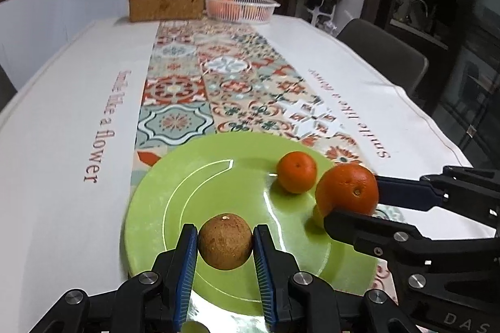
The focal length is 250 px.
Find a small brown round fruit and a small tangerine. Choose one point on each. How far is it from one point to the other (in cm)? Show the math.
Small brown round fruit: at (225, 246), depth ≈ 10.9 cm
Small tangerine: at (296, 172), depth ≈ 22.2 cm
Offset in the image plane ≈ 7.2 cm
Depth offset = 22.2 - 10.9 = 11.3 cm
Distance = sqrt(offset in the image plane^2 + depth offset^2) = sqrt(7.2^2 + 11.3^2) = 13.4 cm
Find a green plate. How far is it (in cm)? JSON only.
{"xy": [228, 185], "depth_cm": 24.1}
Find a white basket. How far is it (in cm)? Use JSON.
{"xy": [242, 7], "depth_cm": 69.3}
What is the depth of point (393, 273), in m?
0.081
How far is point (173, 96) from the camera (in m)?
0.363
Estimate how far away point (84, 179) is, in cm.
24.0
